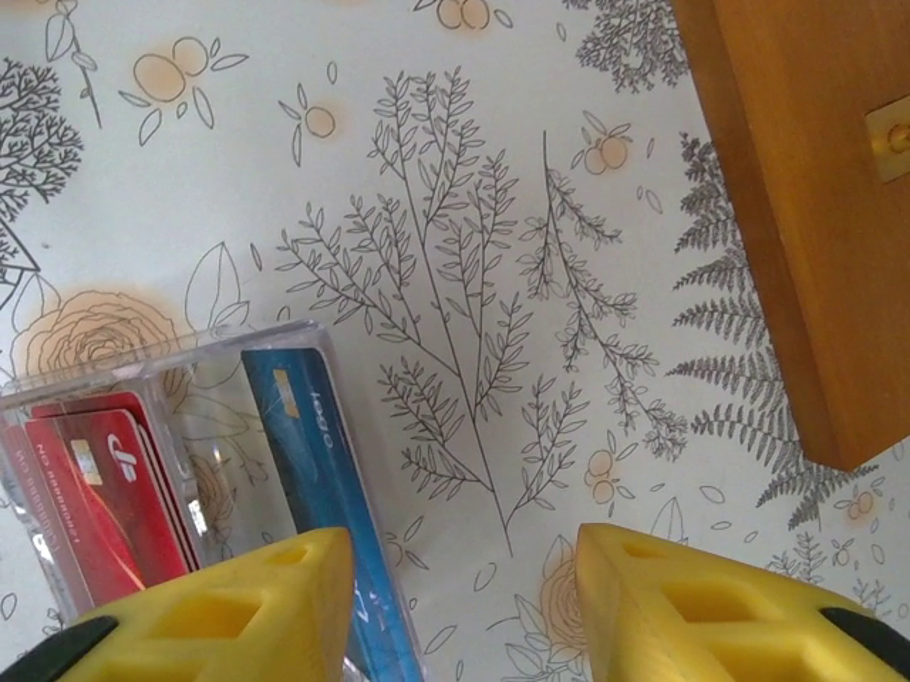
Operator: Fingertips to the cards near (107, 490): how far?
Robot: About 3.3 inches
